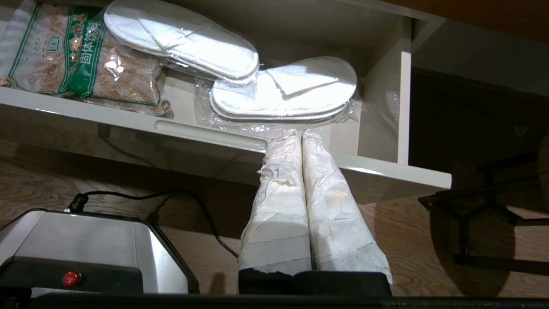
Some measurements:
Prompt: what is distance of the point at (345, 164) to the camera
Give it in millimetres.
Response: Approx. 310 millimetres.

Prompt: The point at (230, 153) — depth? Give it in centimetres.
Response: Approx. 33.1 centimetres.

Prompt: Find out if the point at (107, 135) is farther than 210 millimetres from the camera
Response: Yes.

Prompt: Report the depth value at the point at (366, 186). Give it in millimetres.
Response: Approx. 376 millimetres.

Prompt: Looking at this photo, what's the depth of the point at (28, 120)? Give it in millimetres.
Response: Approx. 328 millimetres.

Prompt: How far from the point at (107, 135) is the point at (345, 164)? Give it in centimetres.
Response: Approx. 28.2 centimetres.

